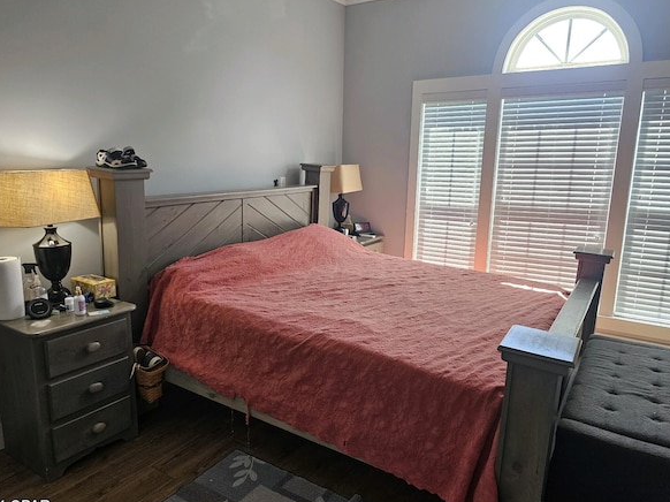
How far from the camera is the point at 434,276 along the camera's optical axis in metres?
3.14

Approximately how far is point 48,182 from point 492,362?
1.96 meters

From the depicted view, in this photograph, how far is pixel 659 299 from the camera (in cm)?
352

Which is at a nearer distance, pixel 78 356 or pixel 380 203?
pixel 78 356

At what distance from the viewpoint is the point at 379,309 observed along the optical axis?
7.95 feet

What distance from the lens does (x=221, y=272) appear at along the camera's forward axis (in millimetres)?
2723

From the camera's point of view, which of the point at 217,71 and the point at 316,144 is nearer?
the point at 217,71

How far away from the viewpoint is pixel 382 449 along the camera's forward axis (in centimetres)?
177

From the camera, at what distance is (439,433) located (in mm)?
1654

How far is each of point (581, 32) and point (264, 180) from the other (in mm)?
2653

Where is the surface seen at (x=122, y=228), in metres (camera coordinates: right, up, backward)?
(-1.10, 0.12, -2.44)

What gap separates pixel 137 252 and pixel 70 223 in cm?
35

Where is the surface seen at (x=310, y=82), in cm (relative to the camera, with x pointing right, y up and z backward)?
(-22, 146, -413)

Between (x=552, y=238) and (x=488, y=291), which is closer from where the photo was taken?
(x=488, y=291)

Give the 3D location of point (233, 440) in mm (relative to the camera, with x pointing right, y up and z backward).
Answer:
(-508, -944, -2358)

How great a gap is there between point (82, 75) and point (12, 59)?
0.33m

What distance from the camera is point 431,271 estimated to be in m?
3.28

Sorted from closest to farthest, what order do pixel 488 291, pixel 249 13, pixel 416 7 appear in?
pixel 488 291
pixel 249 13
pixel 416 7

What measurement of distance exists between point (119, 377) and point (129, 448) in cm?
36

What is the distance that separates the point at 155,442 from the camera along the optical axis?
7.60ft

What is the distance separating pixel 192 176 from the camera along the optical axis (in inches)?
122

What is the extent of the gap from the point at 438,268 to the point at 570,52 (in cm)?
200

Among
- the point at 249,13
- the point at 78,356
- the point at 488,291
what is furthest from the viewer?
the point at 249,13
